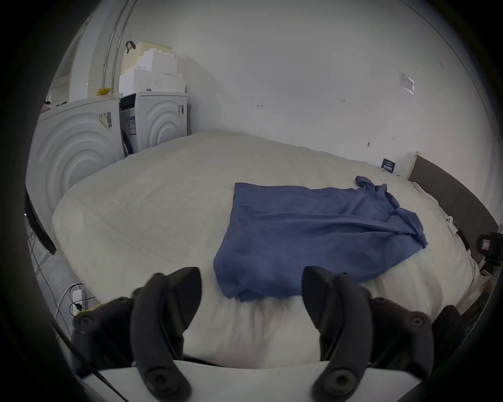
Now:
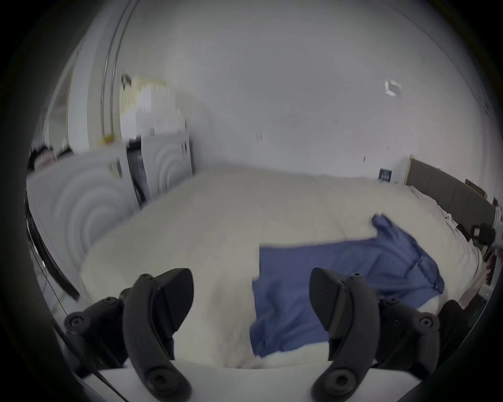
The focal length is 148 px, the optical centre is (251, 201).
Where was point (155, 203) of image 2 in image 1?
[141, 153]
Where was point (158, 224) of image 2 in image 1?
[134, 170]
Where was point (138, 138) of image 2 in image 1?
[133, 93]
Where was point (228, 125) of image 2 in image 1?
[229, 91]
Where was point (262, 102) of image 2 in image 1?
[267, 72]
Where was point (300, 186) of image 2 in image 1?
[296, 154]
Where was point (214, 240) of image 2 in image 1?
[185, 185]
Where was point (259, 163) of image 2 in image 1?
[257, 133]
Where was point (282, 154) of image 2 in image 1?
[282, 125]
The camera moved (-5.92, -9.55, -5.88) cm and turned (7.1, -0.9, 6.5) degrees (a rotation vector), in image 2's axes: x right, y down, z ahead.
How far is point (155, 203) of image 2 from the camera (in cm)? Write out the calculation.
In image 1: (141, 153)
Lens distortion: too large to triangulate
Depth by eye: about 61.7 cm
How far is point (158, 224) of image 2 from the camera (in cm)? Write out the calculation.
In image 1: (134, 170)
Lens distortion: too large to triangulate
Depth by eye: about 47.9 cm
